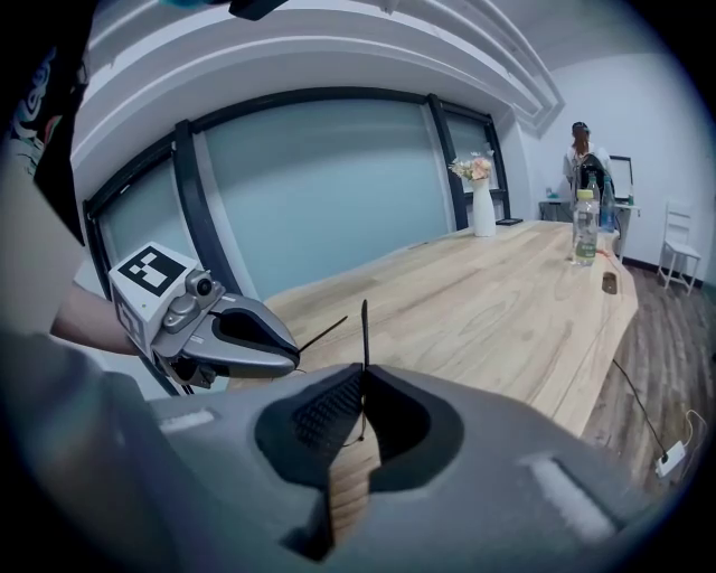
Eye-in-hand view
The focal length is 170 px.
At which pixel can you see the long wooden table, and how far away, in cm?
(505, 301), 24.8 cm

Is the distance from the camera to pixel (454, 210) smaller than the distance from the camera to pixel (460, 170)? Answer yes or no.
No.

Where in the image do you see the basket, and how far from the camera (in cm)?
I can't tell, because I don't see any basket.

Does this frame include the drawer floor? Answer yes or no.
No.

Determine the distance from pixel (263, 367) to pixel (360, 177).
117.3 cm.

